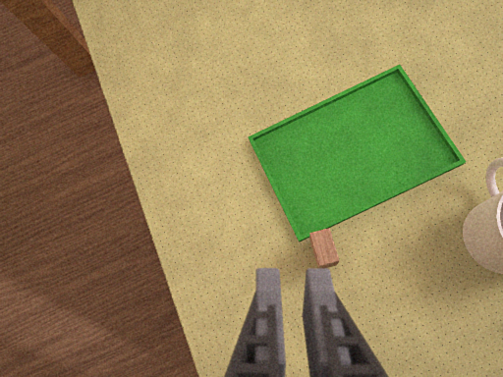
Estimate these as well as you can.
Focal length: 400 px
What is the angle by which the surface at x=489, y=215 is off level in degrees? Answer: 90°.
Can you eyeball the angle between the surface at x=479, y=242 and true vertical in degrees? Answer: 0°.
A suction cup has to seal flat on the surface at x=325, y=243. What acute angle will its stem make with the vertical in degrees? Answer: 0°.
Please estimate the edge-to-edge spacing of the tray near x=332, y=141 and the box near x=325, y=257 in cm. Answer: 0.4cm.
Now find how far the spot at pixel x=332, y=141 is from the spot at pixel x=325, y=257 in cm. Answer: 17.3cm.
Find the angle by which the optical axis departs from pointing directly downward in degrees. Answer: 18°.
